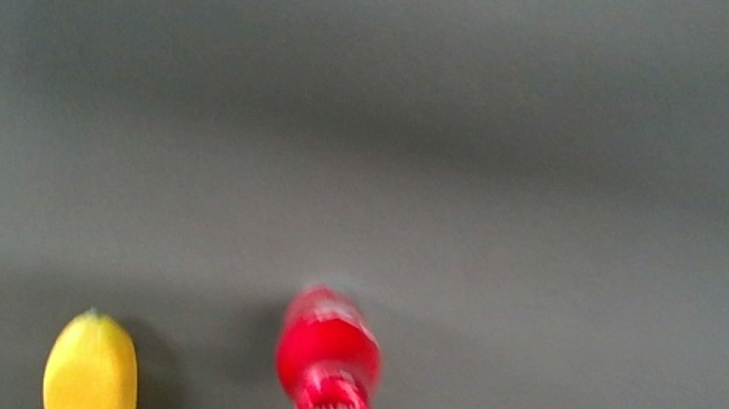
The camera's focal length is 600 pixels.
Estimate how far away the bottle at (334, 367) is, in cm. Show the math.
Real size ≈ 4.9 cm
Edges: (276, 367), (379, 367)
Size in the image = 379 - 276 = 103 px
Distance from the camera = focal length · real size / size in the image = 600 · 4.9 / 103 = 28.5 cm
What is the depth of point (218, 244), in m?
0.386
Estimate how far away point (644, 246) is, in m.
0.413
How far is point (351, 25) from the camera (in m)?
0.378
